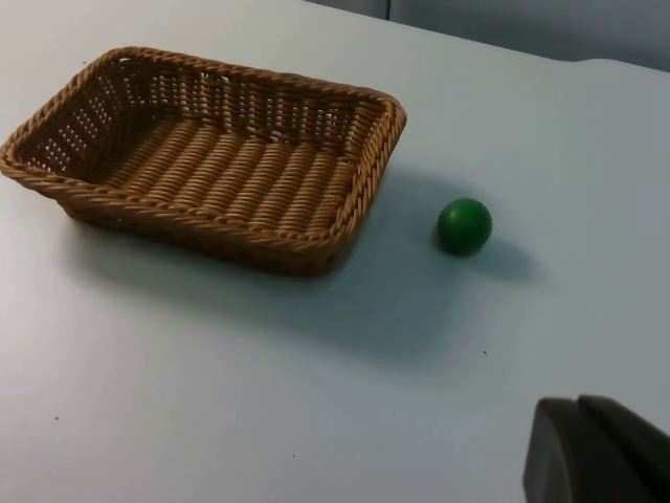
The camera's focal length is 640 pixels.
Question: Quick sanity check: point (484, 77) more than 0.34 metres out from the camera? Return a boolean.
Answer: True

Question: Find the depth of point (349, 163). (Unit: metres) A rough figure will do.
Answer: It's 0.59 metres away.

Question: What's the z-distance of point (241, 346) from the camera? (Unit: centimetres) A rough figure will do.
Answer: Maybe 46 centimetres.

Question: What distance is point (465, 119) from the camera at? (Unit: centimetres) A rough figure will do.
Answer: Looks like 65 centimetres.

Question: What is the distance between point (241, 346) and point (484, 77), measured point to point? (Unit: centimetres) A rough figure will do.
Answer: Approximately 43 centimetres.

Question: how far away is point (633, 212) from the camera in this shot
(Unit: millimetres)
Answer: Around 558 millimetres.

